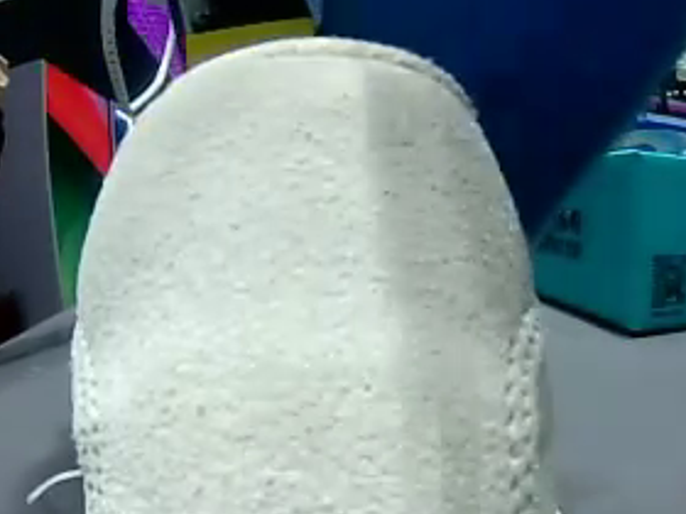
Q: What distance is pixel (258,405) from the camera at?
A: ~2.1 in
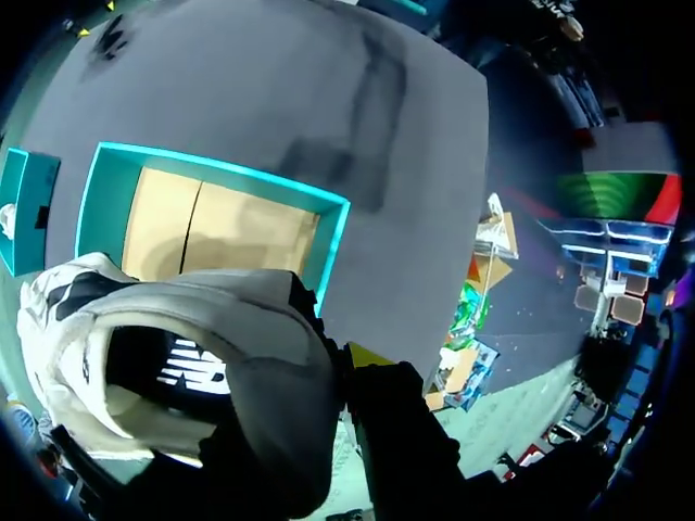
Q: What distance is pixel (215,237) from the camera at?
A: ~13.2 in
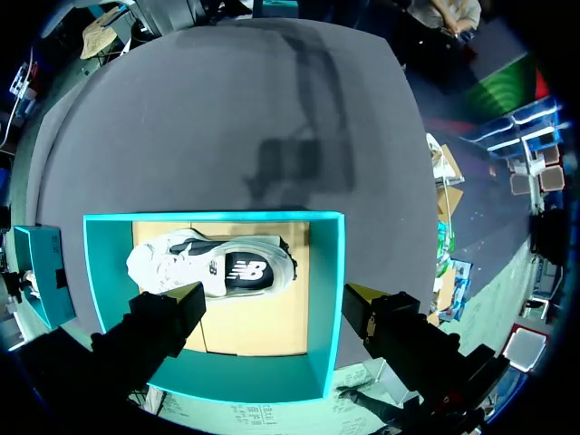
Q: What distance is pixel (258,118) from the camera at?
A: ~13.2 in
